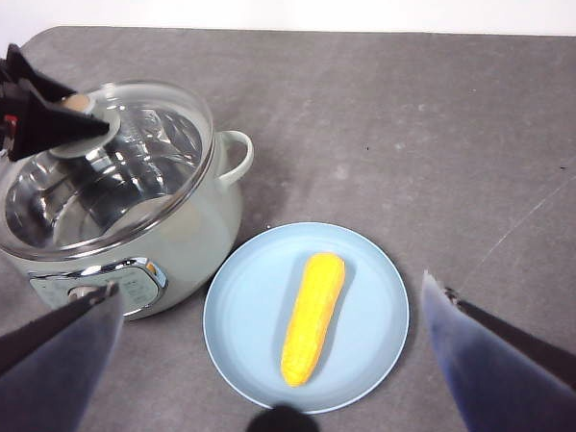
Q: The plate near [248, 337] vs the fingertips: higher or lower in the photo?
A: lower
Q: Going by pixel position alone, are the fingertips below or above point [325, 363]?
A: above
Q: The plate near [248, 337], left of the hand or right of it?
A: left
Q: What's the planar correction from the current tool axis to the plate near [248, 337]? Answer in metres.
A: left 0.027 and down 0.201
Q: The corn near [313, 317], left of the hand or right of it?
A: right
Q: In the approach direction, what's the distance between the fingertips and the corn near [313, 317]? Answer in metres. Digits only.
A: 0.220
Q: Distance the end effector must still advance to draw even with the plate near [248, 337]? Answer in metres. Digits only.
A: 0.241
